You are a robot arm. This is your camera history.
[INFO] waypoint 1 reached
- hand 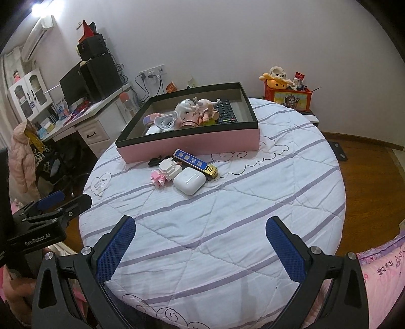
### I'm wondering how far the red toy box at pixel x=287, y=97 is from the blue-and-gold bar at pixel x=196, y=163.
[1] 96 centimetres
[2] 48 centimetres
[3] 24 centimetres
[1] 96 centimetres

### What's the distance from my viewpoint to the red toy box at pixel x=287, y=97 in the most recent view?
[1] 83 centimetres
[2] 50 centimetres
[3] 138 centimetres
[1] 83 centimetres

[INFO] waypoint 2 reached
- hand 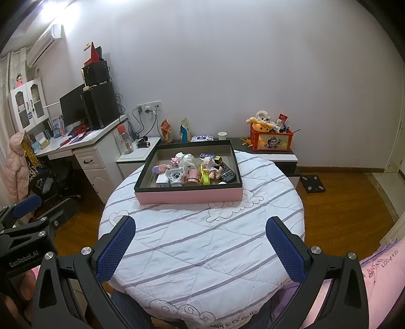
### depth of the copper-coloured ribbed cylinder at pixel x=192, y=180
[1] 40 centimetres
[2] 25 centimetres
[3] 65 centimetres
[1] 40 centimetres

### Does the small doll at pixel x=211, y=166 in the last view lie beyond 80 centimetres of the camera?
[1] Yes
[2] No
[2] No

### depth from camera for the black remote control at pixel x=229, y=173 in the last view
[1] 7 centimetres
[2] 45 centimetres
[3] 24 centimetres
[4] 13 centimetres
[2] 45 centimetres

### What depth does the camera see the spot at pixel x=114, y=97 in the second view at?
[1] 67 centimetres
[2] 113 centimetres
[2] 113 centimetres

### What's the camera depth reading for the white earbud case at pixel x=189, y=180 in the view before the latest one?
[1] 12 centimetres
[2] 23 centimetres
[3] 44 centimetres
[2] 23 centimetres

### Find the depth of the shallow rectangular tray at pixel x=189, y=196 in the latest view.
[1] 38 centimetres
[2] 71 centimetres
[1] 38 centimetres

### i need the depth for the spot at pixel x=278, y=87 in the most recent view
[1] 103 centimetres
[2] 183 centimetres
[1] 103 centimetres

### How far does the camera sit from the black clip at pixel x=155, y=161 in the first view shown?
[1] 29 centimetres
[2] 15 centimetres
[1] 29 centimetres

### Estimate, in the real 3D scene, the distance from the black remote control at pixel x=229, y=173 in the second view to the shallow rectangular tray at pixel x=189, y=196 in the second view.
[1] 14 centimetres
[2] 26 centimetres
[1] 14 centimetres

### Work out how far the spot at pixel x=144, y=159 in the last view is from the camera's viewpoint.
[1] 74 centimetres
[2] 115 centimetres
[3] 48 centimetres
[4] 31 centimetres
[2] 115 centimetres

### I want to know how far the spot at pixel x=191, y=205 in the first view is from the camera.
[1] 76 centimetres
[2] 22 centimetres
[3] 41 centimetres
[2] 22 centimetres

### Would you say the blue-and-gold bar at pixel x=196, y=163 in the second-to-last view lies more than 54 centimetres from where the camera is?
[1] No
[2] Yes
[1] No

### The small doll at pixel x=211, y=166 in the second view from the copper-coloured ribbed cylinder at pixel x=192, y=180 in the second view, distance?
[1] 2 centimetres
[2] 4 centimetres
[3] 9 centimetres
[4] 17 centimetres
[3] 9 centimetres

